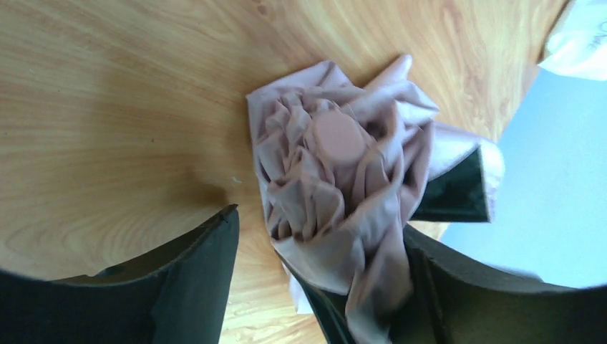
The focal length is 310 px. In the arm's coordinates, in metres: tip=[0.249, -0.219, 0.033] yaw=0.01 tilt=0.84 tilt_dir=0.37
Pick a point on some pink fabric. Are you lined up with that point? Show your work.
Pink fabric: at (353, 146)
Going straight down, the gripper lands at: (266, 184)
Gap right in the picture ≈ -0.004 m
Gap up in the picture ≈ 0.048 m
Picture right, in the arm's axes = (cos(yaw), sin(yaw)) = (cos(0.01), sin(0.01)) = (1.000, 0.010)
Picture up, in the arm's axes = (-sin(yaw), cos(yaw)) = (-0.010, 1.000)
Move = gap right × picture right + gap up × picture up = -0.004 × (1.000, 0.010) + 0.048 × (-0.010, 1.000) = (-0.004, 0.048) m
New position = tip + move = (0.249, -0.219) + (-0.004, 0.048) = (0.245, -0.171) m
Distance to move = √((-0.004)² + 0.048²) = 0.048 m
Lined up (within 0.02 m)? 0.048 ≥ 0.02, so no
